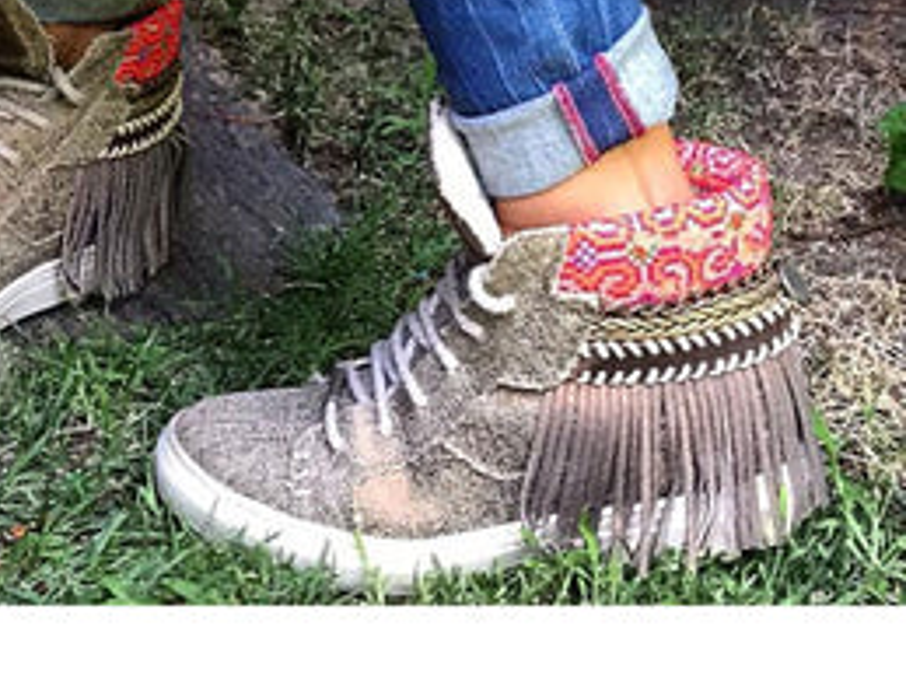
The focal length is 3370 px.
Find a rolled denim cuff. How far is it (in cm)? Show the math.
Position in the image: (575, 117)
Endpoints: (480, 173), (669, 61)
Size in pixels = √((669 − 480)² + (173 − 61)²) = 220 px
Real size ≈ 9.3 cm
Depth = focal length × real size ÷ size in pixels = 3370 × 9.3 ÷ 220 = 142.5 cm
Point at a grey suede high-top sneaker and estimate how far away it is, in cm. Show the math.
Position in the image: (533, 404)
Endpoints: (176, 509), (792, 334)
Size in pixels = √((792 − 176)² + (509 − 334)²) = 640 px
Real size ≈ 28.0 cm
Depth = focal length × real size ÷ size in pixels = 3370 × 28.0 ÷ 640 = 147.4 cm
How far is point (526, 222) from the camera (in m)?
1.455
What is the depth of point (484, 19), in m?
1.429
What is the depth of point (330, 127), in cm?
195.0
